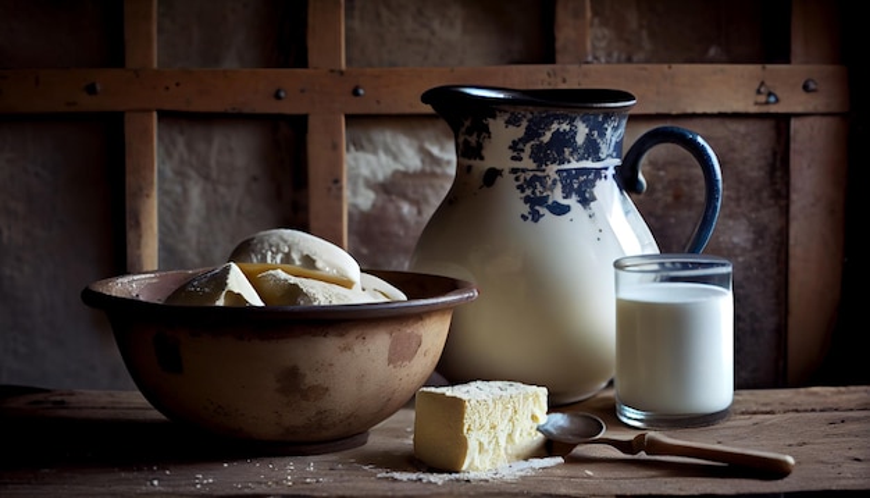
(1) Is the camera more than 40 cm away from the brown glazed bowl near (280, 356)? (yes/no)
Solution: yes
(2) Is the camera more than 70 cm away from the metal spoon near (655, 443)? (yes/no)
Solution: yes
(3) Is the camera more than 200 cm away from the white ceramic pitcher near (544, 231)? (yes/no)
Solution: no
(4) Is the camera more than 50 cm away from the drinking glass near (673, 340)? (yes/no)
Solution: yes
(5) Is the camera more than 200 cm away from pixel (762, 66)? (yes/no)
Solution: no
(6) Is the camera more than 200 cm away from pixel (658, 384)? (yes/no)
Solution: no
